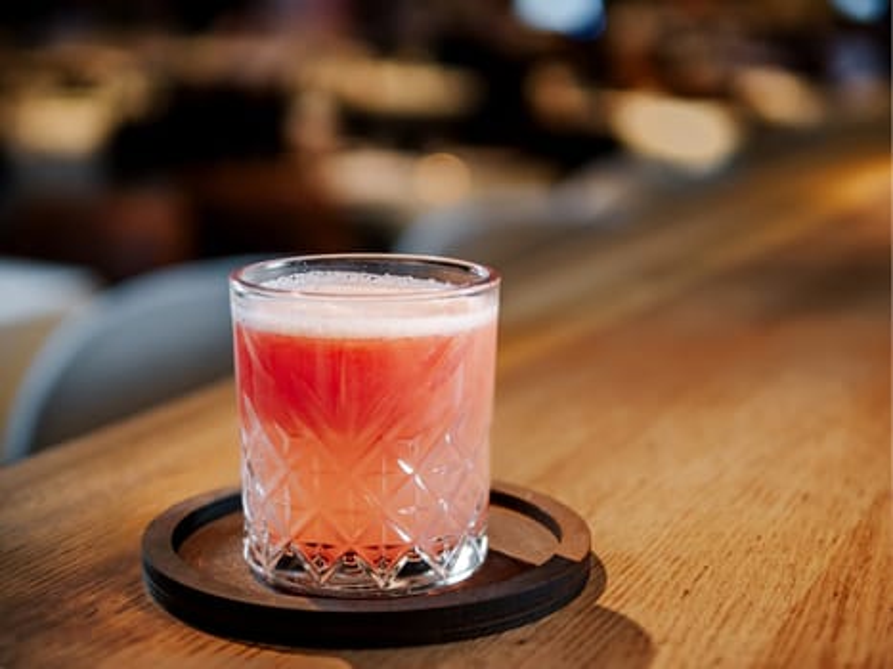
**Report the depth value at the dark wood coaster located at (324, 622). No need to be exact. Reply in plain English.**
Depth: 61 centimetres.

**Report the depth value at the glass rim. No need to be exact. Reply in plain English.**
Depth: 69 centimetres.

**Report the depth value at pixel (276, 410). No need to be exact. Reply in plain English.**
Depth: 65 centimetres.

